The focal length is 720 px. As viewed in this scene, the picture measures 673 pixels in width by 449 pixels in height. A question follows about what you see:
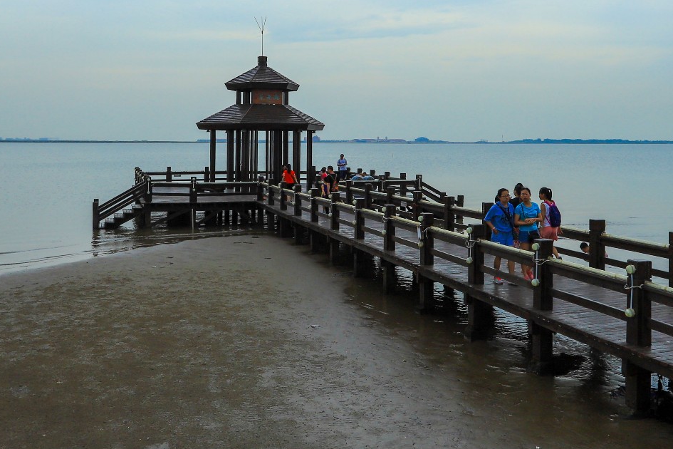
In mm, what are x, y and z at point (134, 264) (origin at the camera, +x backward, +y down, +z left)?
(-18898, 983, 5227)

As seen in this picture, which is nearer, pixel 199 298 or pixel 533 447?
pixel 533 447

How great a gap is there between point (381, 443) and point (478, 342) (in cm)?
437

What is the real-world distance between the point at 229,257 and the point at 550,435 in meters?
12.9

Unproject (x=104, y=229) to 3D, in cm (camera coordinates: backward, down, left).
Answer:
(-3116, 15, 1000)

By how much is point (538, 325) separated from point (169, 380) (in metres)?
5.07

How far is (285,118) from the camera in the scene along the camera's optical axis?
96.2 feet

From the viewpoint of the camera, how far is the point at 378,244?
1666 cm

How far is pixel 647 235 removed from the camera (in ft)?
115

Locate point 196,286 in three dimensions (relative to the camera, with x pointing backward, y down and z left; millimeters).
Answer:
(-16154, 1314, 3097)

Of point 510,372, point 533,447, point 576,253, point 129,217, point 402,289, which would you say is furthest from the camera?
point 129,217

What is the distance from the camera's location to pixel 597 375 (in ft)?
34.1

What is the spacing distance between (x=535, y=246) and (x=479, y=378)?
197 cm

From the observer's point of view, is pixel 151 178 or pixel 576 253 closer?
pixel 576 253

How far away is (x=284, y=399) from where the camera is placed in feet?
31.2

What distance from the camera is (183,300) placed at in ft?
48.6

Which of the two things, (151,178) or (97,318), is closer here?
(97,318)

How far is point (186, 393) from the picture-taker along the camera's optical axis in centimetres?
965

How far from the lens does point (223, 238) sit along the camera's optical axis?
24761 millimetres

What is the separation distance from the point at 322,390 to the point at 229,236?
16.7 metres

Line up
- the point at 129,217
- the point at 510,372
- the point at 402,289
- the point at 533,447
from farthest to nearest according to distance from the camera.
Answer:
the point at 129,217 → the point at 402,289 → the point at 510,372 → the point at 533,447

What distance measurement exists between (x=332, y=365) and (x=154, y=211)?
23.3 metres

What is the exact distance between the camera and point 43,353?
37.4ft
